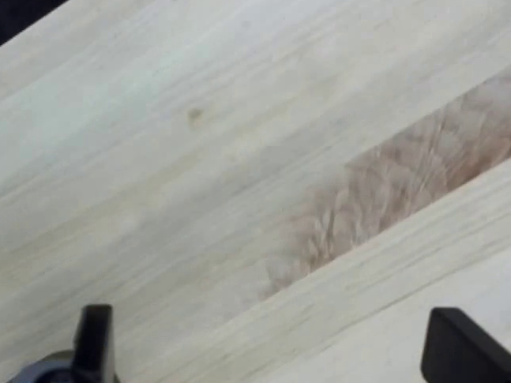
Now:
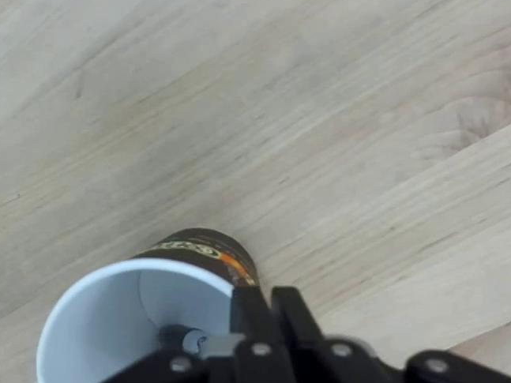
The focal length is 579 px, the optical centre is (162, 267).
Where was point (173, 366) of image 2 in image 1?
on the gripper
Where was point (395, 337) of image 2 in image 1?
out of view
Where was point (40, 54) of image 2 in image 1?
out of view
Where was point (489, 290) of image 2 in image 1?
out of view
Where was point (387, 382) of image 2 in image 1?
on the gripper
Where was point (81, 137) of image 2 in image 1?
out of view
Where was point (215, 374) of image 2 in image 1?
on the gripper
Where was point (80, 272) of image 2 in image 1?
out of view
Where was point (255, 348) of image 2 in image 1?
on the gripper
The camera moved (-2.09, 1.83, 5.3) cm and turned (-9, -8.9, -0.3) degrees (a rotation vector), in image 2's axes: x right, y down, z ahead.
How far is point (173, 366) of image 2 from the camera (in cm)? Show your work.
Same point in image 1: it moves with the camera, so can't triangulate
Depth by eye ≈ 11.8 cm
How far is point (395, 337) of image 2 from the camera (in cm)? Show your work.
Same point in image 1: out of view, so can't triangulate
Depth by eye ≈ 28.8 cm
